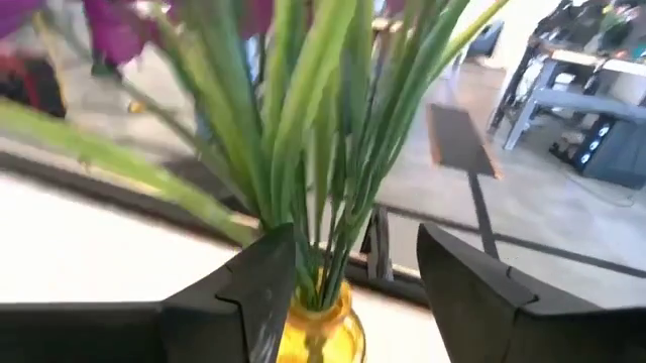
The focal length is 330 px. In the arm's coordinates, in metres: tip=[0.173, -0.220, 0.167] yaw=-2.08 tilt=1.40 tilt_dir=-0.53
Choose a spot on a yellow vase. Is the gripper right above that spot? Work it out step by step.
Yellow vase: pixel (324, 338)
Where the gripper would land: below the picture
Error right in the picture ≈ -0.005 m
Error up in the picture ≈ 0.006 m
Picture right, in the arm's axes = (cos(yaw), sin(yaw)) = (cos(-2.08), sin(-2.08)) = (-0.487, -0.873)
Picture up, in the arm's axes = (-sin(yaw), cos(yaw)) = (0.873, -0.487)
Move = error right · picture right + error up · picture up = -0.005 · (-0.487, -0.873) + 0.006 · (0.873, -0.487) = (0.008, 0.001) m
Goal = tip + move = (0.173, -0.220) + (0.008, 0.001) = (0.181, -0.219) m
Distance to move = √(0.008² + 0.001²) = 0.008 m
Lined up (within 0.02 m)? 0.008 < 0.02, so yes
